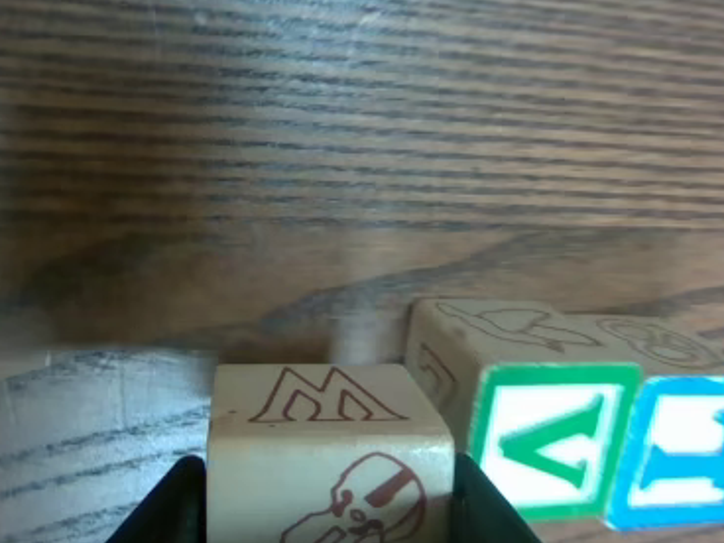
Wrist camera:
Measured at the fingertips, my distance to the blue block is 7 cm.
